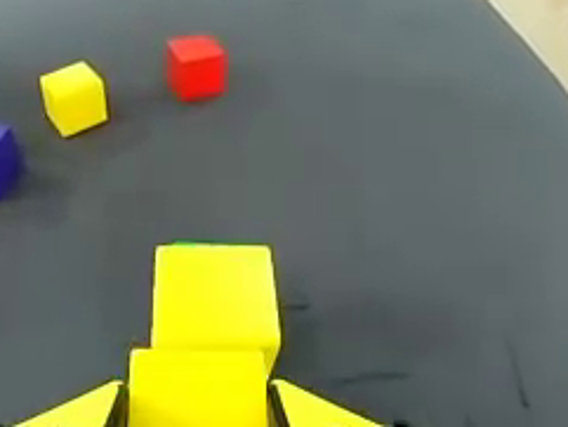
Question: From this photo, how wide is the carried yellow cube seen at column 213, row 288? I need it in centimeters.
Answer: 3.0

